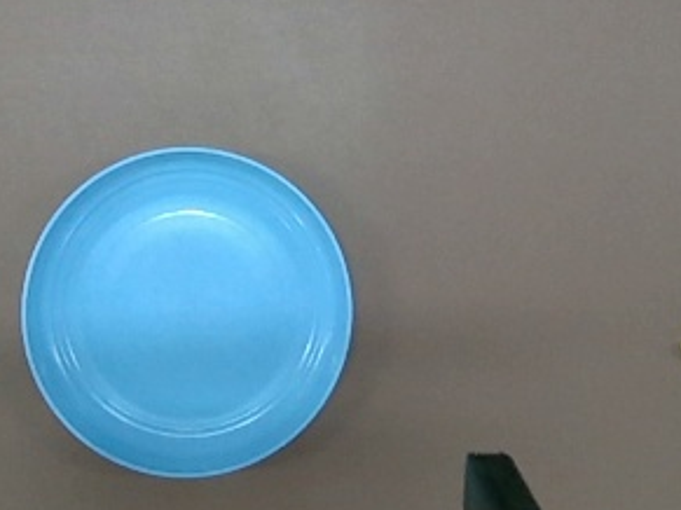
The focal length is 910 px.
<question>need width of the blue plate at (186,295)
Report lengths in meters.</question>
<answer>0.197 m.</answer>
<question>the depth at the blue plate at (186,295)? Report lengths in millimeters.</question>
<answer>558 mm.</answer>
